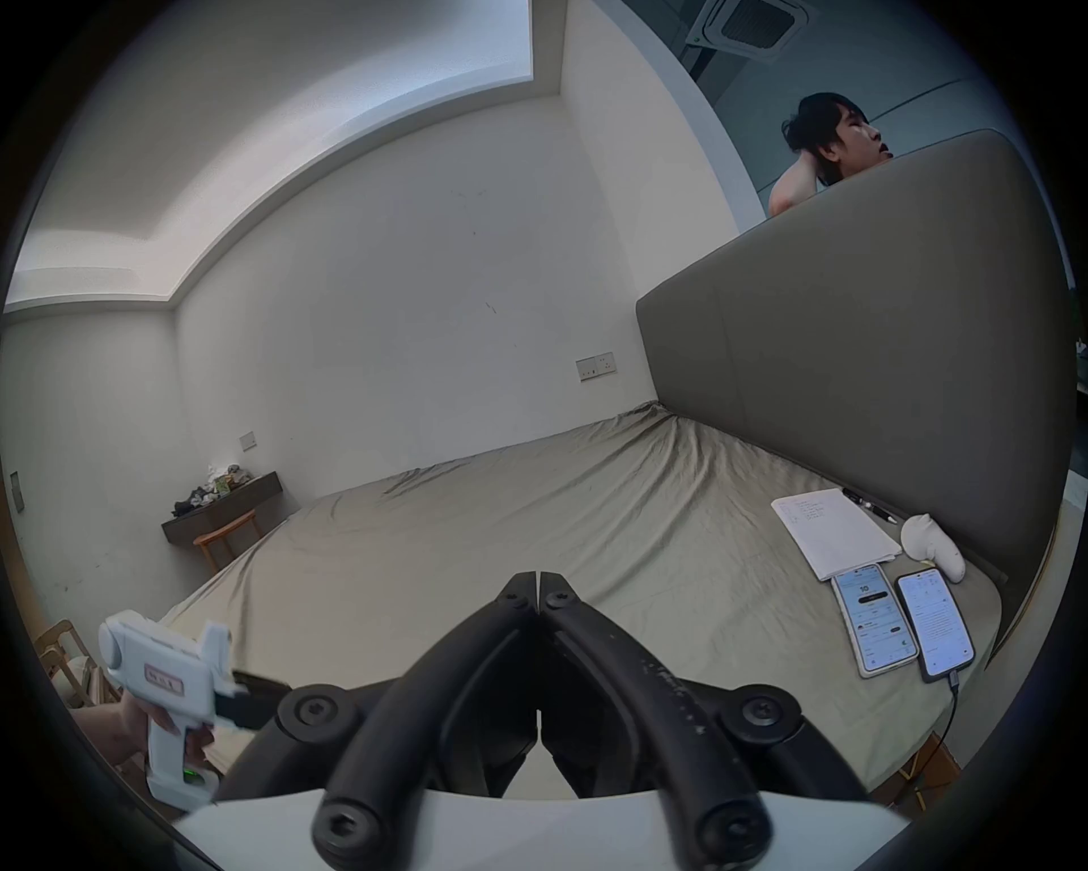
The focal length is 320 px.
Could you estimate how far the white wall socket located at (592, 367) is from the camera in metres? Approximately 1.458 m.
